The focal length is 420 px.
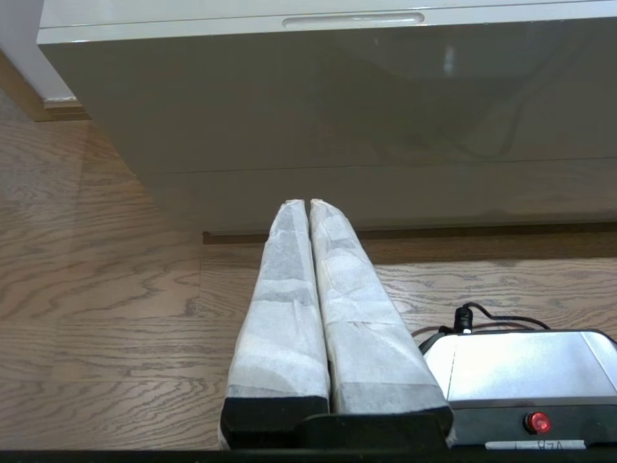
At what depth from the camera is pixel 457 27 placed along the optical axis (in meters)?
0.376

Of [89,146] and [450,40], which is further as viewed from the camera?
[89,146]

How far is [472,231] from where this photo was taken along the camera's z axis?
96.6 cm

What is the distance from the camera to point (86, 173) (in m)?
0.986

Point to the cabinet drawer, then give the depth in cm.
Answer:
(371, 97), 46.1 cm

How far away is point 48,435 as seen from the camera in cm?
78.9

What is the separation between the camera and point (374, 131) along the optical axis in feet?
1.725

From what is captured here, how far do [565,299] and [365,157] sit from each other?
61.9cm

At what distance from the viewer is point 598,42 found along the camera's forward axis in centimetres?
40.7

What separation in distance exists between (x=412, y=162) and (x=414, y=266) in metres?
0.382

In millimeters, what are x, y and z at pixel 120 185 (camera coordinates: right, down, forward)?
(-458, -112, 980)

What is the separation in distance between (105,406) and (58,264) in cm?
33.7

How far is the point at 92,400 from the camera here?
0.811 m

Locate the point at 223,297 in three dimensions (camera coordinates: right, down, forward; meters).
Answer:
(-0.185, 0.144, 0.896)

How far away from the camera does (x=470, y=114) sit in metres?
0.504

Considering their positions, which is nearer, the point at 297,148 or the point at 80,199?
the point at 297,148

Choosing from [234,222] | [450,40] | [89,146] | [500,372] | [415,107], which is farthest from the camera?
[89,146]

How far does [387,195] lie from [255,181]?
0.739ft
